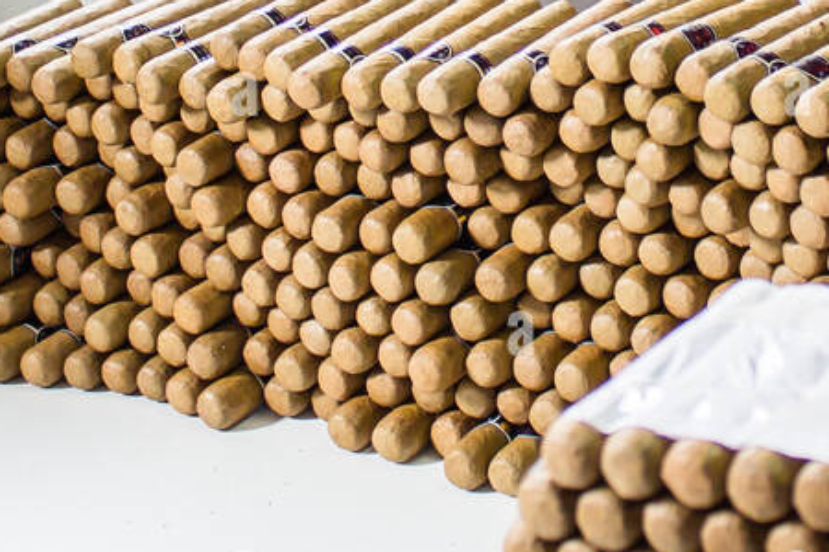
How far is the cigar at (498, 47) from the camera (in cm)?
134.6
